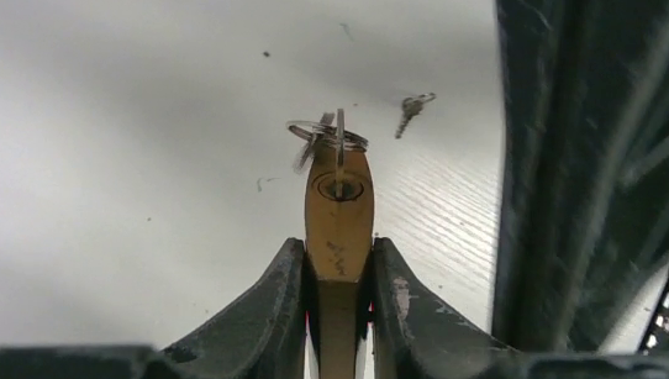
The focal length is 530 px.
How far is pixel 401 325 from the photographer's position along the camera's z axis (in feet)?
0.282

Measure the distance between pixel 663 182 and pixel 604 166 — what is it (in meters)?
0.021

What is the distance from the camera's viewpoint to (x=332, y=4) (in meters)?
0.412

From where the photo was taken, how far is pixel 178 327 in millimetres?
376

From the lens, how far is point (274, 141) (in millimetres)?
396

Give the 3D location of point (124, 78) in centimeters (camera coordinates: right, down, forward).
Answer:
(-15.5, -8.2, 39.4)

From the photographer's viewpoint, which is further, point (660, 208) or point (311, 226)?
point (311, 226)

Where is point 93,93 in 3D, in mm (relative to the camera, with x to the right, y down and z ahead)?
(-176, -70, 392)

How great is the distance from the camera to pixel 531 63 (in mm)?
84

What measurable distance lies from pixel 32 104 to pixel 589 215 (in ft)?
1.338

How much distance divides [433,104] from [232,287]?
20.2cm

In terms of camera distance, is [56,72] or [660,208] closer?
[660,208]

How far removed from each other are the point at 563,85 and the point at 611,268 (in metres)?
0.030

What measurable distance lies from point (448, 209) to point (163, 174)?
0.691 feet

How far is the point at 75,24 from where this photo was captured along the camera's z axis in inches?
15.65

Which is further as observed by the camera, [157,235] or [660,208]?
[157,235]

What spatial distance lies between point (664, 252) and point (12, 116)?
0.418m

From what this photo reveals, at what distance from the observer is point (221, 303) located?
0.379 metres

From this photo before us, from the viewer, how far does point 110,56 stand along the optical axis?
1.299 feet

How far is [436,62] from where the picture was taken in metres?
0.412

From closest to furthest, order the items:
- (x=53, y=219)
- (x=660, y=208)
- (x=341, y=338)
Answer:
(x=660, y=208) < (x=341, y=338) < (x=53, y=219)

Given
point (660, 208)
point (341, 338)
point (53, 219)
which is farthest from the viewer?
point (53, 219)

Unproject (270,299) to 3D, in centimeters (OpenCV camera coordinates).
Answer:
(-1.2, 2.0, 10.0)
